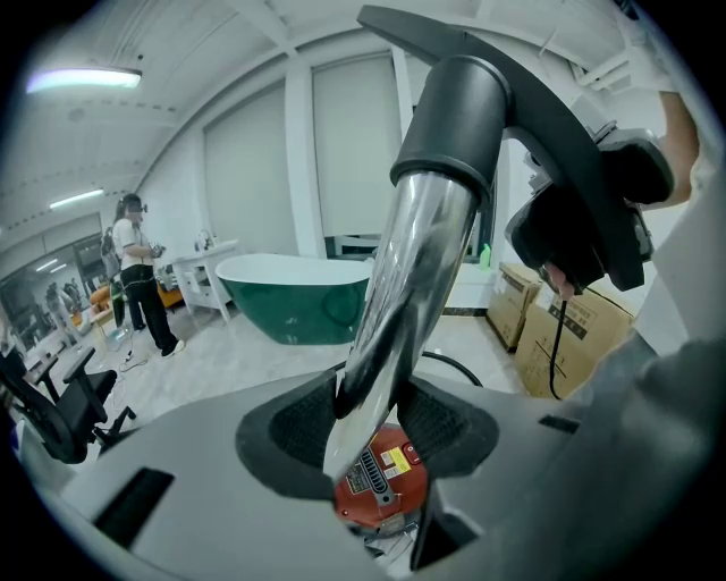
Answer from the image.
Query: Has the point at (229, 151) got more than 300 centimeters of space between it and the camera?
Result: No.
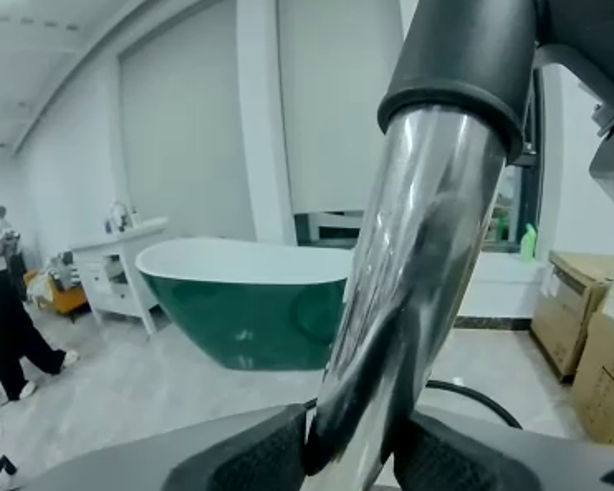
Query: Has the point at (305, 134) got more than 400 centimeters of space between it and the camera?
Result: No.
